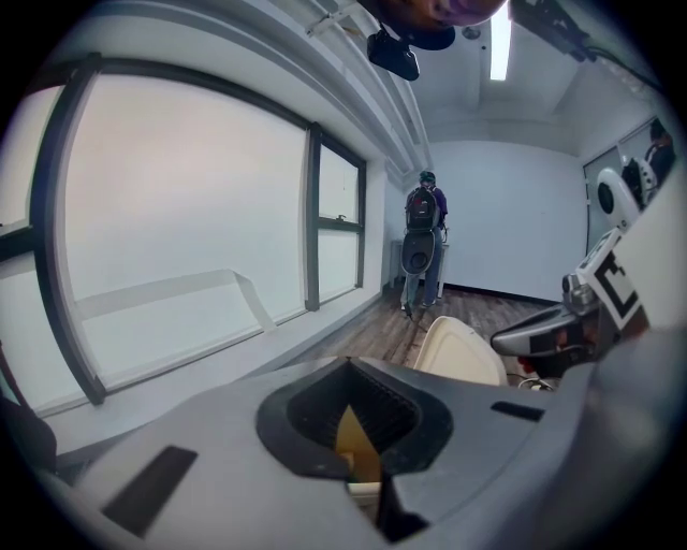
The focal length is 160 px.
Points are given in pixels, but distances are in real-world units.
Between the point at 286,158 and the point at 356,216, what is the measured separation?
3.722 ft

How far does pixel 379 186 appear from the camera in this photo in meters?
1.861

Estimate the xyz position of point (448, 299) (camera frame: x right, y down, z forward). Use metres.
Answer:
(1.471, 0.318, 2.048)

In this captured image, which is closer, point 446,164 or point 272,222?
point 272,222

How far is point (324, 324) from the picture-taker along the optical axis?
1260 mm

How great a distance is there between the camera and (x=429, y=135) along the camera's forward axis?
6.901ft

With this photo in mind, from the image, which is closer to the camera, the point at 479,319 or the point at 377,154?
the point at 479,319

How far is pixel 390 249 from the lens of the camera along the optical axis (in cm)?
229.4

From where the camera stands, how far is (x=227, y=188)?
0.785 m

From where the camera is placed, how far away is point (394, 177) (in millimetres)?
2195

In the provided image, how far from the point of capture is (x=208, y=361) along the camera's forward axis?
71.5 cm

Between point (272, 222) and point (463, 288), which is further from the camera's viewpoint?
point (463, 288)

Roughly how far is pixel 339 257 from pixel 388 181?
4.053 feet

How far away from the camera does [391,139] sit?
5.243 ft

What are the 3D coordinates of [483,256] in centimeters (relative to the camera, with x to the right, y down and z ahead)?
(219.3, -32.3, 207.2)

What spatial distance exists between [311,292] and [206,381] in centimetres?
101.9

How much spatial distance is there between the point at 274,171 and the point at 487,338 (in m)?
2.230

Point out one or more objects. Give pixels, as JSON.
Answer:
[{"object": "strip light", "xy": [499, 43]}]
